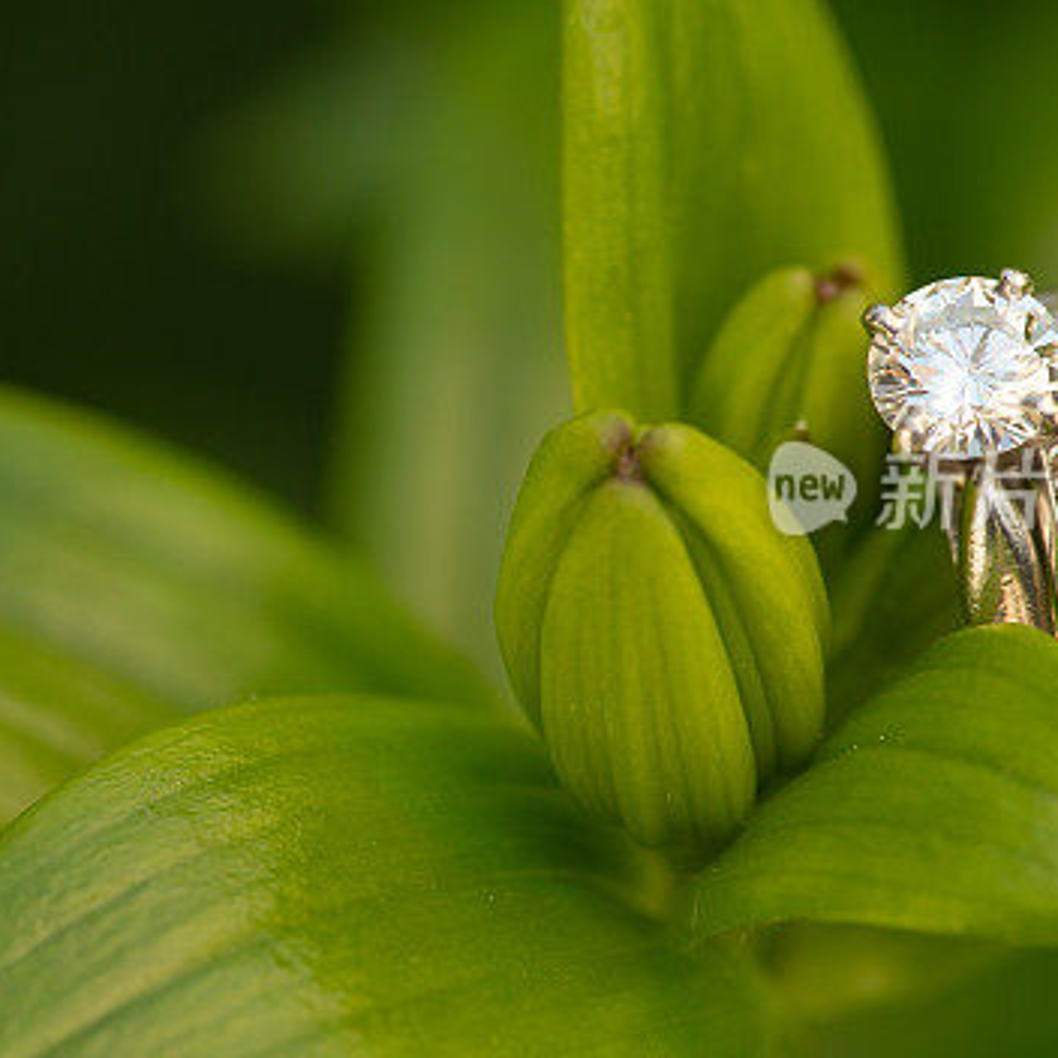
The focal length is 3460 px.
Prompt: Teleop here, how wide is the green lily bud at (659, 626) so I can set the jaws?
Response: 10 millimeters

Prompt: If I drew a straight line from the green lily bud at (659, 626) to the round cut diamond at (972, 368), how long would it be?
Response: 15 millimeters

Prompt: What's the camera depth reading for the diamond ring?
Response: 112 millimeters

